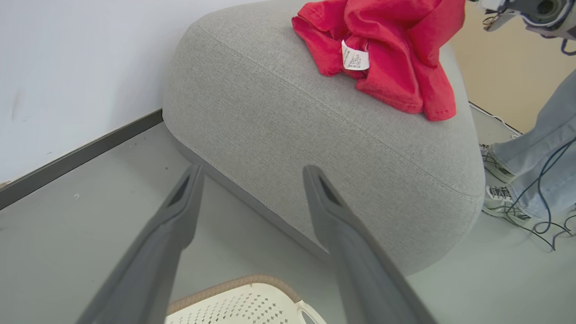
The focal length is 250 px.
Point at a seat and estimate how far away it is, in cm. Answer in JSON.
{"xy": [315, 129], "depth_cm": 33.8}
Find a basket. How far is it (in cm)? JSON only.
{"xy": [238, 307], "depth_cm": 32.8}
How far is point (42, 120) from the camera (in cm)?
39.5
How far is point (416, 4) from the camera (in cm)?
28.2
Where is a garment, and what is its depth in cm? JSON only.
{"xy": [391, 37], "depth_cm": 29.8}
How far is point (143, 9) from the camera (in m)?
0.426
